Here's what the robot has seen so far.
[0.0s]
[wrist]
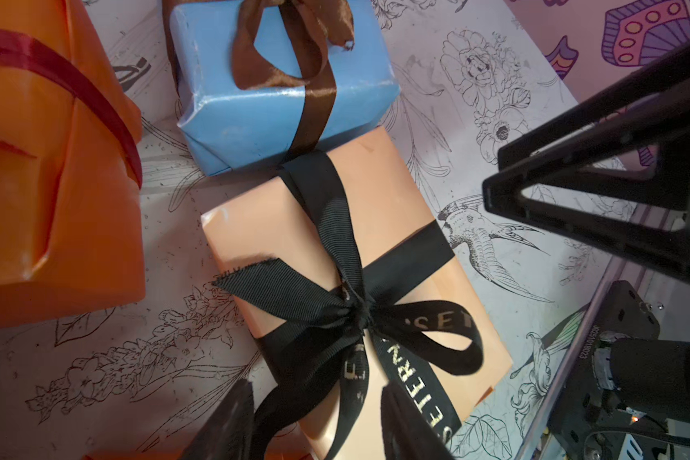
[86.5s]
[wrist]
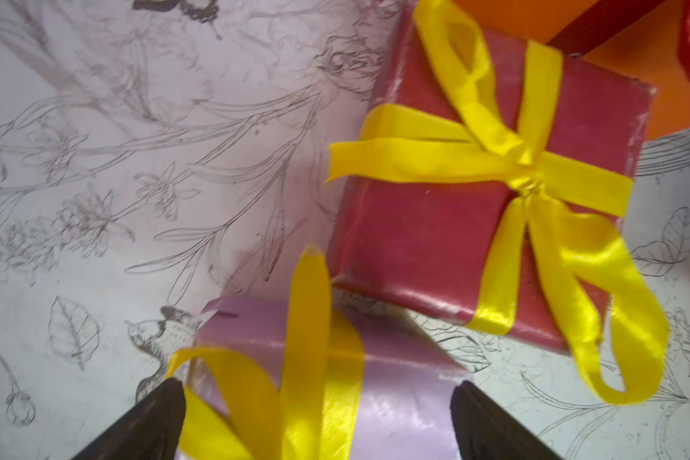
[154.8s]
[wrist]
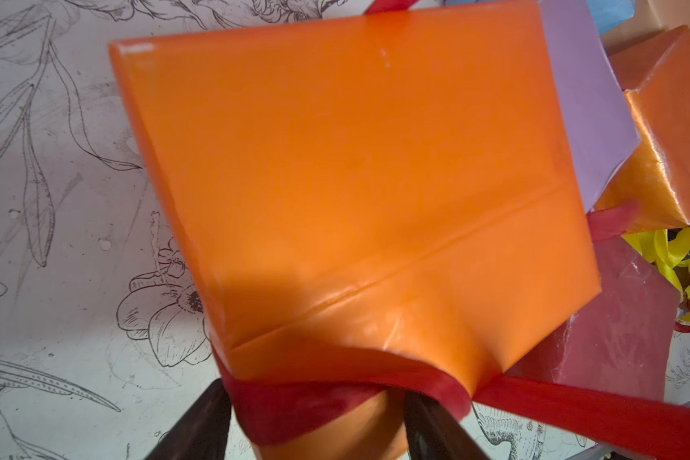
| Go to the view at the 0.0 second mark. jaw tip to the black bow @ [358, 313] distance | 0.05 m |
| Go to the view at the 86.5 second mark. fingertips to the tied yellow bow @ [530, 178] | Right by 0.09 m, up by 0.06 m, forward by 0.06 m |
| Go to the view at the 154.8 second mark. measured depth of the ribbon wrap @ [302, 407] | 0.08 m |
